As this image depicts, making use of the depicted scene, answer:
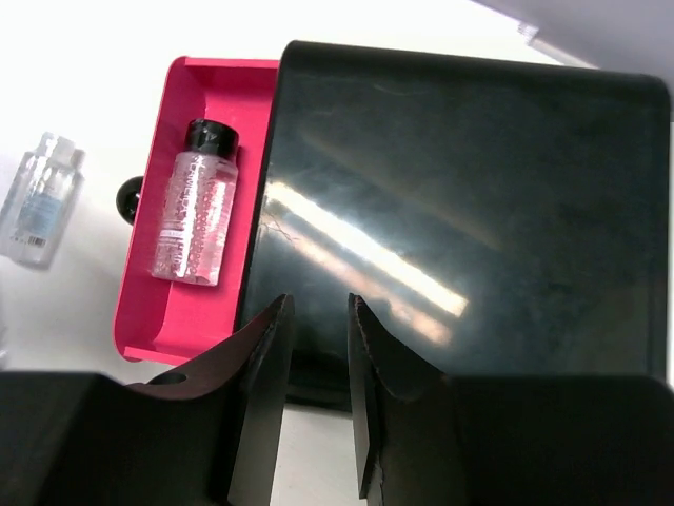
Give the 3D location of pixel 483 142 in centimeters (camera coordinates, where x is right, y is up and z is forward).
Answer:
(6.9, 5.4, 19.2)

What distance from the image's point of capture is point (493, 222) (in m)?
0.18

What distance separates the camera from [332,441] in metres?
0.35

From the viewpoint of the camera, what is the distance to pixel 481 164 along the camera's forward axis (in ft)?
0.62

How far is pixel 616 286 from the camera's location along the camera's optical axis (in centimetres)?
17.8

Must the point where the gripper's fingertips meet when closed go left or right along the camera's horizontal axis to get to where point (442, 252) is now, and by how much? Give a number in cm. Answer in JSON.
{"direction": "right", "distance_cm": 5.4}

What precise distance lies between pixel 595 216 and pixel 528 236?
0.03 metres

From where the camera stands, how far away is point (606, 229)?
0.18 metres

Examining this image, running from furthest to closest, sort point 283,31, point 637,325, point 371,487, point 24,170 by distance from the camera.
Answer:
point 283,31, point 24,170, point 637,325, point 371,487

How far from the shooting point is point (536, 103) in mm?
194

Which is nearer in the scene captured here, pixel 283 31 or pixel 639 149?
pixel 639 149

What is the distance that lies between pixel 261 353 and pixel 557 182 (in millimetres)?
161

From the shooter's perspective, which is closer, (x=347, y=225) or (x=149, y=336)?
(x=347, y=225)

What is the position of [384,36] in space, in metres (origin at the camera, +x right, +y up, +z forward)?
(0.047, 0.220, 0.404)

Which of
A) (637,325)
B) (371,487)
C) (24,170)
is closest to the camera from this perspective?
(371,487)

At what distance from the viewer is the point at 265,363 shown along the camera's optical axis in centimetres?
9.7

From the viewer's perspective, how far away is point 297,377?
0.594 feet

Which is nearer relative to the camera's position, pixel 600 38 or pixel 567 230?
pixel 567 230

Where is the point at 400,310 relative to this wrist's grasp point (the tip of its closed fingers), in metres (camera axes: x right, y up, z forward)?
(0.034, -0.006, 0.032)

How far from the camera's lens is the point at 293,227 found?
0.626 feet

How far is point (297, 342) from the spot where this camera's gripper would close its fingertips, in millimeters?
40

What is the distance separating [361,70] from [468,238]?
98 millimetres

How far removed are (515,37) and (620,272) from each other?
1.046ft

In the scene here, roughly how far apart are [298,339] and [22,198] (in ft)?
1.08

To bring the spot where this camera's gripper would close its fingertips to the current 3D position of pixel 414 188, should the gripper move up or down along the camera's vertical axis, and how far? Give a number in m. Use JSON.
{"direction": "up", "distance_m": 0.049}

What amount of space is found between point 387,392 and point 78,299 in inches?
15.77

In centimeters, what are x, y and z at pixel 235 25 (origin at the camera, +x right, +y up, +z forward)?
(-10.3, 23.6, 41.3)
